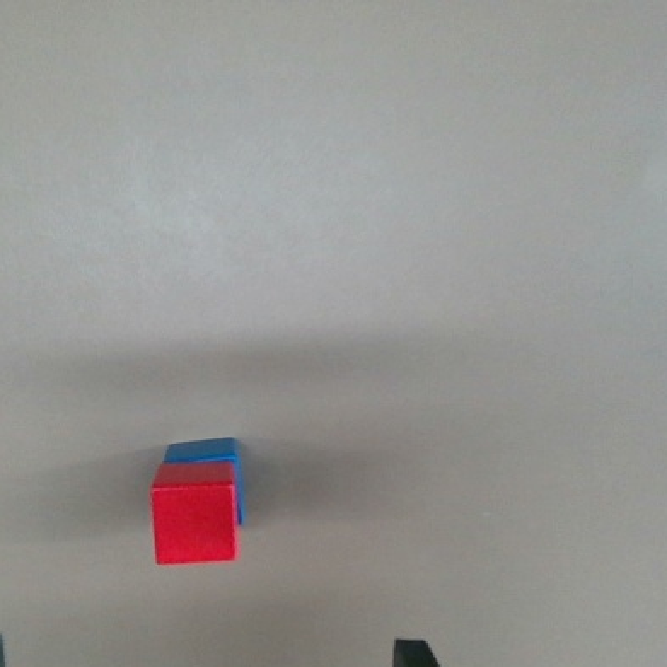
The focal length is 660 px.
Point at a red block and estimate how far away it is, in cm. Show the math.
Position in the image: (193, 495)
Edge pixels: (192, 465), (196, 562)
Size in pixels = sqrt((196 - 192)^2 + (562 - 465)^2) = 97 px
Actual size: about 5.9 cm
Depth = focal length * actual size / size in pixels = 660 * 5.9 / 97 = 40.1 cm
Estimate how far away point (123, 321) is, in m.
0.457
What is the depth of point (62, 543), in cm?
48.9
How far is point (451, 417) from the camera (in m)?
0.478
